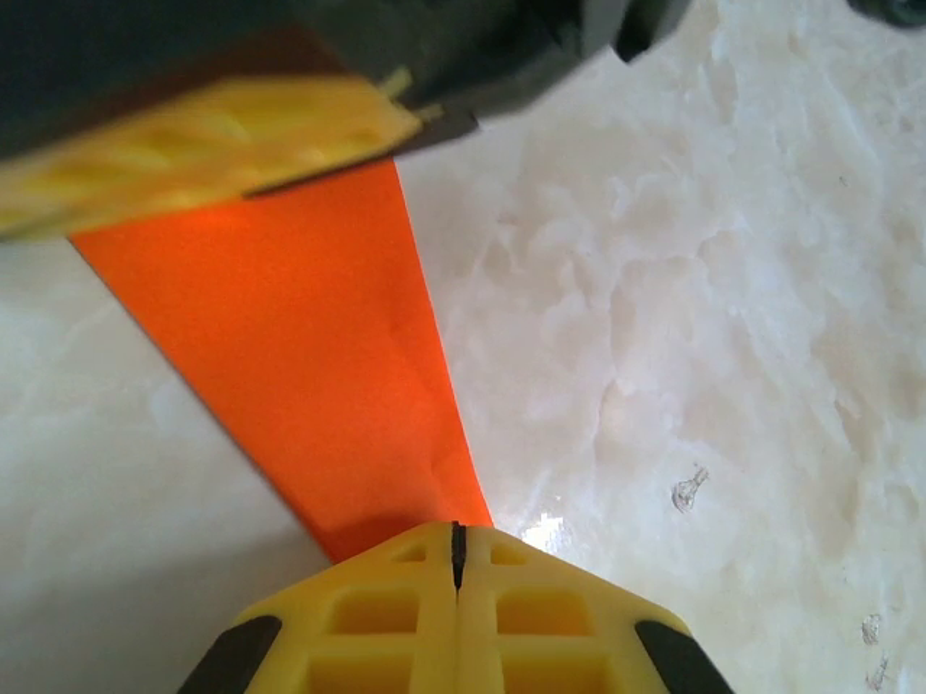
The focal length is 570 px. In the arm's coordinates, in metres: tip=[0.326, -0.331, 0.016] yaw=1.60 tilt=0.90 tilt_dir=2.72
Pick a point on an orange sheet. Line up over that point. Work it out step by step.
Orange sheet: pixel (284, 302)
Where the gripper would land: (443, 558)
Offset right in the picture: about -0.032 m
Offset up in the picture: about 0.041 m
Picture right, in the arm's axes = (cos(yaw), sin(yaw)) = (cos(1.60), sin(1.60)) = (-0.029, 1.000)
Picture up, in the arm's axes = (-sin(yaw), cos(yaw)) = (-1.000, -0.029)
Move = offset right * picture right + offset up * picture up = -0.032 * (-0.029, 1.000) + 0.041 * (-1.000, -0.029) = (-0.040, -0.033) m
Target = tip + move = (0.326, -0.331) + (-0.040, -0.033) = (0.286, -0.364) m
Length of the move = sqrt((-0.040)^2 + (-0.033)^2) = 0.052 m
Lined up before moving (within 0.02 m)? 0.052 >= 0.02, so no
